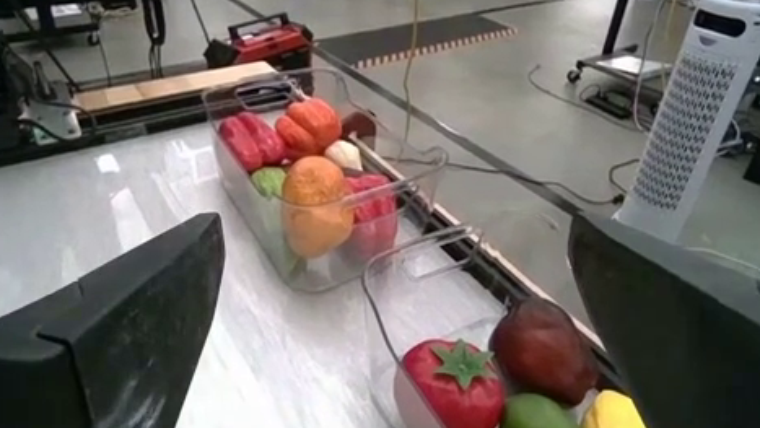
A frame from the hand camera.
- How far past the fingertips, in the pointing direction, is the red tomato at 448,366? No need to be exact.
- Around 7 inches.
- To point the jaws dead-on at the red tomato at 448,366, how much should they move horizontally and vertically in the tool frame? No need to be exact.
- 2 inches to the right, then 8 inches down.
